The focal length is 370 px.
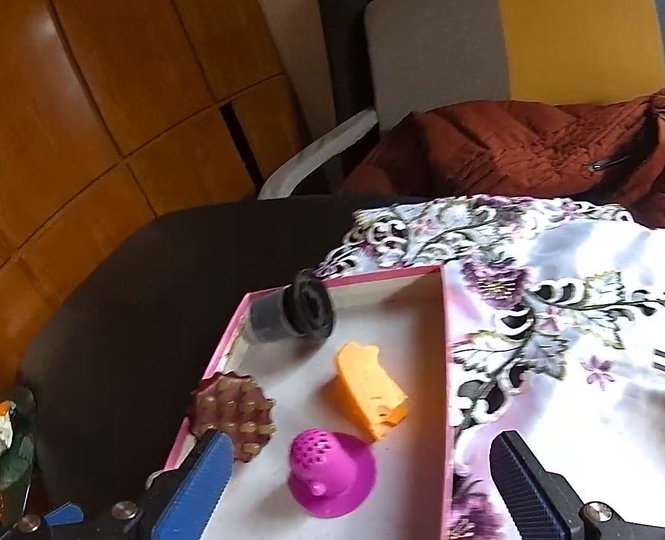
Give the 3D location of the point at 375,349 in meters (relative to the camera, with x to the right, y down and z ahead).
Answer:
(0.029, 0.053, 0.246)

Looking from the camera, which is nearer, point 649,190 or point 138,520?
point 138,520

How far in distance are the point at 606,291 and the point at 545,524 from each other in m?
0.264

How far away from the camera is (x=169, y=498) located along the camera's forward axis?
2.76 inches

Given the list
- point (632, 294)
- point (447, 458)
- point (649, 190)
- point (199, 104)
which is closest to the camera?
point (447, 458)

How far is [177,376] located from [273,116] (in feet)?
3.960

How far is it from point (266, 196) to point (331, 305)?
48.0cm

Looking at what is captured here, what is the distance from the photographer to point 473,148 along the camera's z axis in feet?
1.964

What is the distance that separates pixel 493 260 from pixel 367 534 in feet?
0.837

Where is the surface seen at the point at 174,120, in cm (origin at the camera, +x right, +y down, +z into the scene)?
(-48.7, -47.7, 101.7)

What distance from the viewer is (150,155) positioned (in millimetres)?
968

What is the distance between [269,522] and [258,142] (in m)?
1.269

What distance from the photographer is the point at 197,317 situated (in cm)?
41.8

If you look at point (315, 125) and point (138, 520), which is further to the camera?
point (315, 125)

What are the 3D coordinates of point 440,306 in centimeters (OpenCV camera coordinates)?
(8.6, 2.8, 28.8)

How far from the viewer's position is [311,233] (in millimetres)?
477

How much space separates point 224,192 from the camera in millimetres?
1218

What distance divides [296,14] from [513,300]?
1391mm

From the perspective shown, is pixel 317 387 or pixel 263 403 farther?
pixel 317 387

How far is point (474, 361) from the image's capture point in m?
0.245

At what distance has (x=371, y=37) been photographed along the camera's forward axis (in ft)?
2.905

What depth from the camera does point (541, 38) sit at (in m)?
0.622

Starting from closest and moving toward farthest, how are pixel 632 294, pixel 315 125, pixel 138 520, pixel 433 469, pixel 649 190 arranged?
1. pixel 138 520
2. pixel 433 469
3. pixel 632 294
4. pixel 649 190
5. pixel 315 125
